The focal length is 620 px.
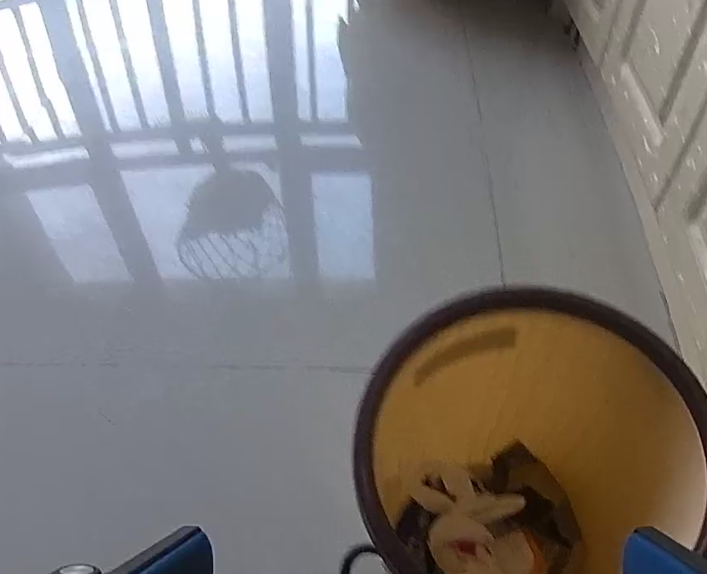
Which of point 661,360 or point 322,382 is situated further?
point 322,382

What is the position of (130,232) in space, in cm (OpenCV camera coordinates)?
(-31.3, -8.4, 83.8)

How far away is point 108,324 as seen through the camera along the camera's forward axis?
741 mm

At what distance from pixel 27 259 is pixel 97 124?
0.999 feet

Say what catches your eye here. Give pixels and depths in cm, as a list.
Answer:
- floor tiles [84, 363]: 70.6 cm
- waste bin [541, 313]: 43.5 cm

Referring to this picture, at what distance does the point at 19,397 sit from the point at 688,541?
71.8cm

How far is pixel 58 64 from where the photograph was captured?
1.16 meters

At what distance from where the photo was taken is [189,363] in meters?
0.70

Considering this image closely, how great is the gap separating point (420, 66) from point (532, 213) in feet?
1.33

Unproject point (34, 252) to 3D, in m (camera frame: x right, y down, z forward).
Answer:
(-0.463, -0.065, 0.823)

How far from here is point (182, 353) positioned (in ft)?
2.34

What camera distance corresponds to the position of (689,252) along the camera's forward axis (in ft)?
2.14

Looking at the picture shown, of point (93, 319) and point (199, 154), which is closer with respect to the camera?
point (93, 319)

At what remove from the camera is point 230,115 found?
3.272 feet

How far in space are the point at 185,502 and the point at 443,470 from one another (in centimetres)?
26.9

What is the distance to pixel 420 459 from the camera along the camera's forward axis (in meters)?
0.53

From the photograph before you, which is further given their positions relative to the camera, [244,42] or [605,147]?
[244,42]

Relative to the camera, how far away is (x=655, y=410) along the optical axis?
412mm
